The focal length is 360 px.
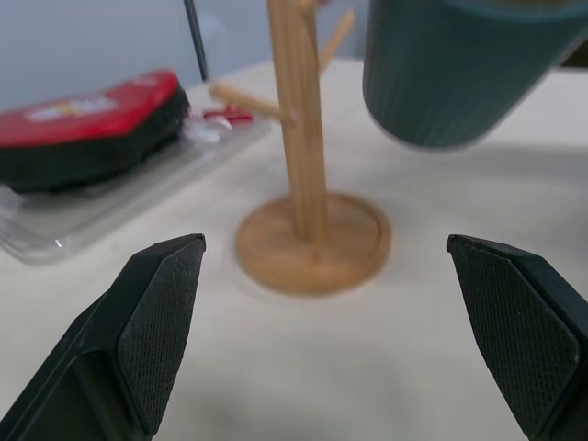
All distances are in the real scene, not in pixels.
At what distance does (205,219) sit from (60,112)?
0.695 feet

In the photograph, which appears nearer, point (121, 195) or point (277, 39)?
point (277, 39)

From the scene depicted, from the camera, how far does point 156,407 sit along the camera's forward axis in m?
0.068

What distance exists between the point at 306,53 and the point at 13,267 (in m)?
0.283

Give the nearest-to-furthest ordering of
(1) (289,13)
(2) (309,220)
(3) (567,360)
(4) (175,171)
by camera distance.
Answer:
(3) (567,360), (1) (289,13), (2) (309,220), (4) (175,171)

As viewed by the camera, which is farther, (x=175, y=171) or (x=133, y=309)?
(x=175, y=171)

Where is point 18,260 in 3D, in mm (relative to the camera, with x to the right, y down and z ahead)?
(-228, 32, 297)

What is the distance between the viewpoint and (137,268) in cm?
7.2

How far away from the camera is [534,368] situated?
0.214ft

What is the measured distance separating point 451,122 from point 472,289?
4.61 inches

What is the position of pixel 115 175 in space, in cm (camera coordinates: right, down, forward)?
(-17.9, -4.7, 36.1)

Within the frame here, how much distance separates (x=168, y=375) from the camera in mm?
74

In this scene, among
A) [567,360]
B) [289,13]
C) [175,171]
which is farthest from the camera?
[175,171]

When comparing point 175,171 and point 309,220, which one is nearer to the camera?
point 309,220

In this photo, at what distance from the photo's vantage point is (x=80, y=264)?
28.7 cm

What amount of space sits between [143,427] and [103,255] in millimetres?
263

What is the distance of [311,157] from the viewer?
0.234 meters

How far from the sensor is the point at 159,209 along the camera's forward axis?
1.151 ft

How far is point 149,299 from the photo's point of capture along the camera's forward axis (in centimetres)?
6.7

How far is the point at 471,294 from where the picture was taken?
0.090m

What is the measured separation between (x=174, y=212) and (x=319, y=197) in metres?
0.158

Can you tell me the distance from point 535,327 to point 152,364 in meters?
0.071

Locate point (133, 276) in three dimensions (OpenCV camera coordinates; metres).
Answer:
(-0.031, 0.011, 0.070)
